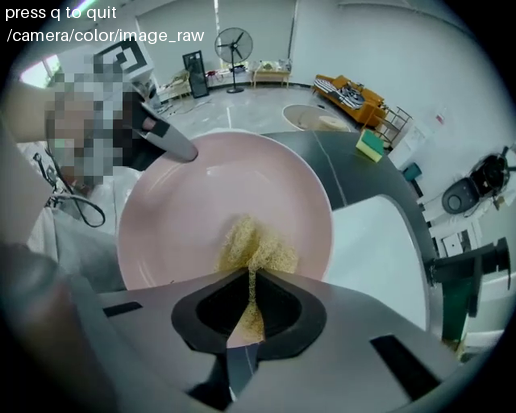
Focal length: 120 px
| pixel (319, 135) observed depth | 215 mm. |
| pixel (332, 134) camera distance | 222 mm. |
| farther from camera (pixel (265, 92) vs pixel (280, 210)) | Pixel (265, 92). |
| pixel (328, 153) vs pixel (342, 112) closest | Pixel (328, 153). |
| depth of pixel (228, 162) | 162 mm. |
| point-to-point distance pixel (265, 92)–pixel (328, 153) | 2849 mm. |
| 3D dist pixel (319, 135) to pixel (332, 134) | 43 mm. |
